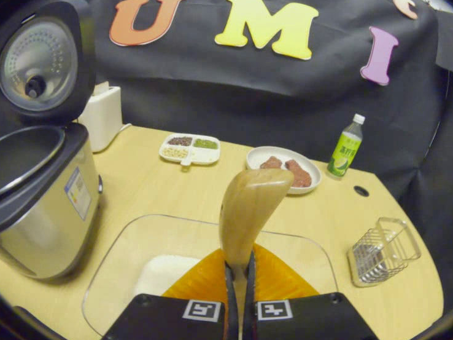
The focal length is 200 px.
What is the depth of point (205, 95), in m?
0.66
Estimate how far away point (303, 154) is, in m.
0.80
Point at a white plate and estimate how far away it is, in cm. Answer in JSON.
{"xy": [202, 157], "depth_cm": 50.2}
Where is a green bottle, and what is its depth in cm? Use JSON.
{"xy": [349, 141], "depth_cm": 48.2}
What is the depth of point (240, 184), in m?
0.09
